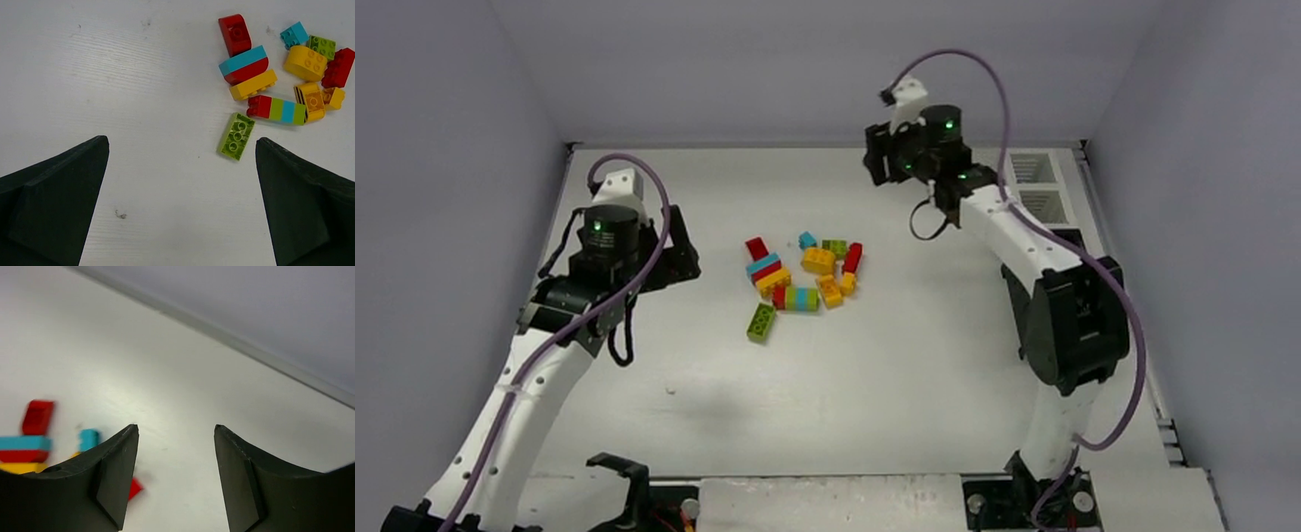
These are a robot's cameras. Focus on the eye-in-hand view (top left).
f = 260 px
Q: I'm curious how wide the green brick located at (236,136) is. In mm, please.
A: 36
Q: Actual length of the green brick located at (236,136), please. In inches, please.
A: 2.5
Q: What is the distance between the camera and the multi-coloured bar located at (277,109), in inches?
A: 14.7
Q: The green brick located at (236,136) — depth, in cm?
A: 37.9
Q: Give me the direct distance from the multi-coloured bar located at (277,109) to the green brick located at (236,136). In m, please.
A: 0.071
